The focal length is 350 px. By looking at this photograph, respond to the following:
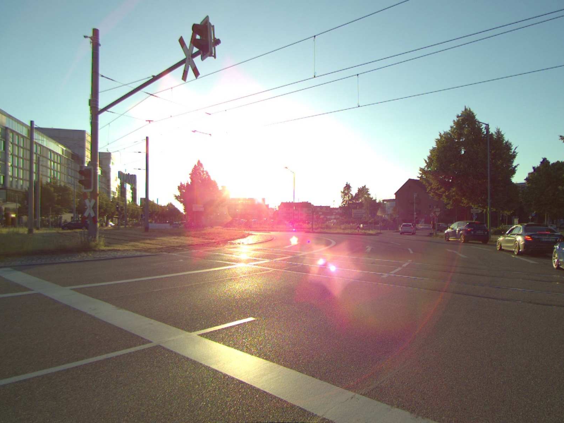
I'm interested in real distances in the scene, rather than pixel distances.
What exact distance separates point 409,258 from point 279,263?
5.13 meters

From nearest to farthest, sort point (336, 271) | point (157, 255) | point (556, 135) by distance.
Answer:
point (336, 271), point (157, 255), point (556, 135)

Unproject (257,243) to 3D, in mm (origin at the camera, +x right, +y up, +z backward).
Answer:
(-1253, -1570, -17680)

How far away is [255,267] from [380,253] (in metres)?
6.30

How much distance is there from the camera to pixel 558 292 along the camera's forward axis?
23.1ft

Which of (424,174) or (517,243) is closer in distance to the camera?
(517,243)

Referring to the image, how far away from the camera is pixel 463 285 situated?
761 cm

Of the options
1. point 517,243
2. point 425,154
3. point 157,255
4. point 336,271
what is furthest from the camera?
point 425,154

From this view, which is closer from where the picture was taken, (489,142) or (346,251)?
(346,251)

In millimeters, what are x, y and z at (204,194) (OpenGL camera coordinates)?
(-16860, 3528, -75412)

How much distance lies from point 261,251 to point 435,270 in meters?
6.68

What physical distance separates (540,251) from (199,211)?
70814mm

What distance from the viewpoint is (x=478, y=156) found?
102 ft

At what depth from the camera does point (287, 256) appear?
12348 mm

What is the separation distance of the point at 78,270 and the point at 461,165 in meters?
31.7

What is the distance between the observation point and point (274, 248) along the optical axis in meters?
15.1

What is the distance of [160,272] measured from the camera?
860cm

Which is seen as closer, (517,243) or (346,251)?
(346,251)

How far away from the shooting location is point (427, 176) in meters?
34.6

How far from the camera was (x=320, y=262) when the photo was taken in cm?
1089

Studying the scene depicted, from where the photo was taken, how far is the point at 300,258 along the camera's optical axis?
11.9m

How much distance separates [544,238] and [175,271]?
588 inches

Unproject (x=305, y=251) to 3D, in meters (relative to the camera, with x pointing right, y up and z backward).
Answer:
(0.94, -1.57, -14.03)
